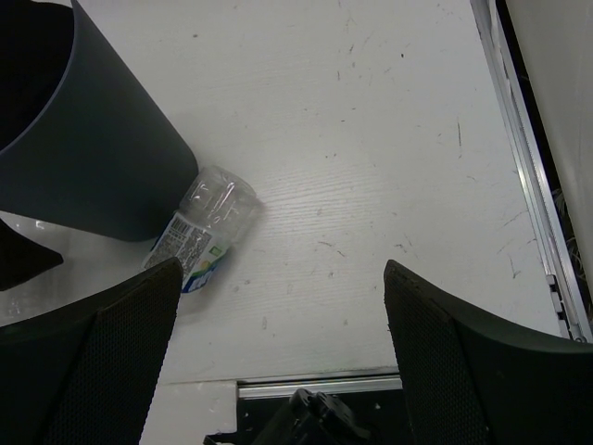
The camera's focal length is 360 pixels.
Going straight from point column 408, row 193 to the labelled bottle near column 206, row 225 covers two hundred thirty-six millimetres.
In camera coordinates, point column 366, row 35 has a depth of four hundred ninety-one millimetres.
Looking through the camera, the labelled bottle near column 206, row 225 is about three hundred ninety-six millimetres away.
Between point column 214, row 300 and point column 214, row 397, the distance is one hundred seven millimetres.
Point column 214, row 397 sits four hundred three millimetres from the camera.
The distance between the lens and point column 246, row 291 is four hundred thirty millimetres.
